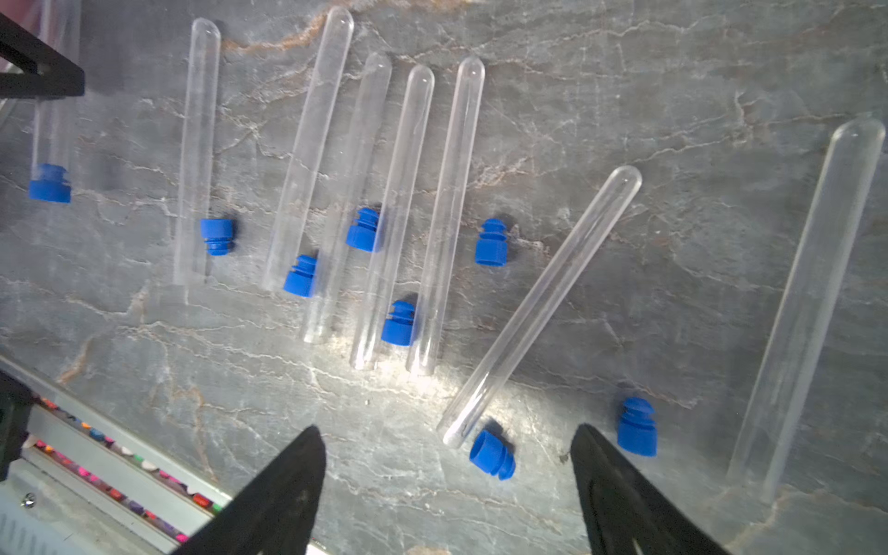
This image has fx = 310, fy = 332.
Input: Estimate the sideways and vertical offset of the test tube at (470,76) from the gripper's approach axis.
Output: 1.1 cm to the right, 10.0 cm up
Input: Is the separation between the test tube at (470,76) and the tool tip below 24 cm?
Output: Yes
